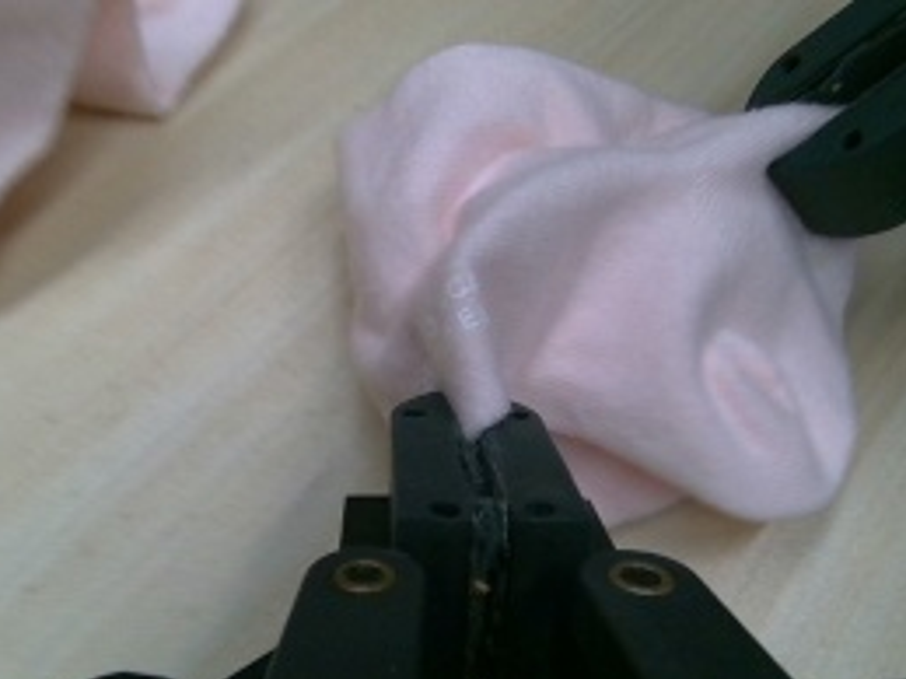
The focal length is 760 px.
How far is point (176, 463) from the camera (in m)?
0.126
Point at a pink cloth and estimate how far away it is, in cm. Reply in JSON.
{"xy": [599, 281], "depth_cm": 10.4}
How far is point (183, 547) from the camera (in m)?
0.120
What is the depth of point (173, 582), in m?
0.117
